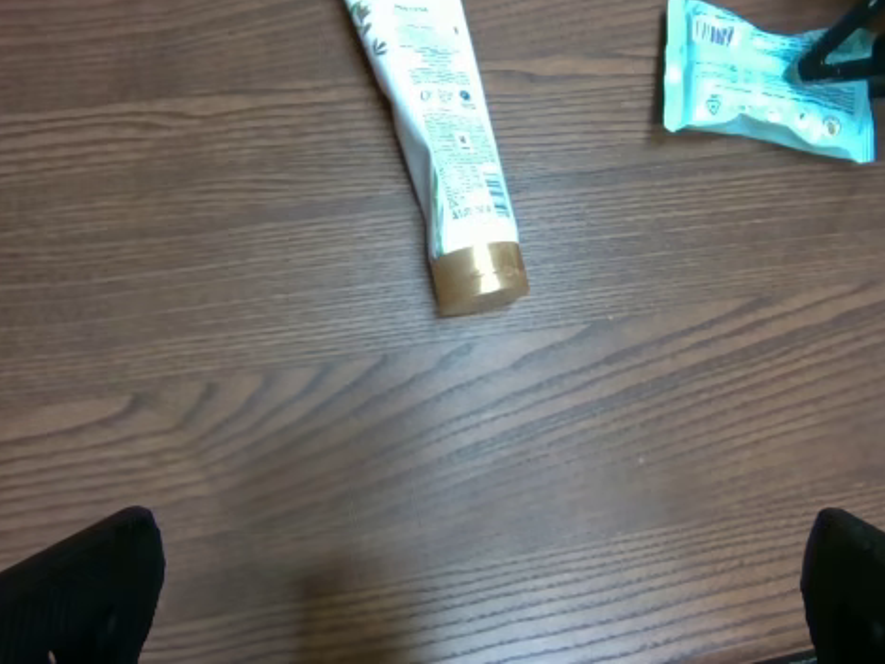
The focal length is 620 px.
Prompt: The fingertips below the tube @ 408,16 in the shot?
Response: yes

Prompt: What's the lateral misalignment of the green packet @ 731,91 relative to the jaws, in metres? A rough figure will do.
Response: 0.15 m right

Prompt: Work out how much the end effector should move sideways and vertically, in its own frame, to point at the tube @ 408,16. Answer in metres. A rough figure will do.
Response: 0.03 m left, 0.08 m up

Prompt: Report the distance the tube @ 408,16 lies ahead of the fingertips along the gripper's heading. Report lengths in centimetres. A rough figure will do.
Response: 30 cm

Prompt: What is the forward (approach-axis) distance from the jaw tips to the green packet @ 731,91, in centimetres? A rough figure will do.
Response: 31 cm

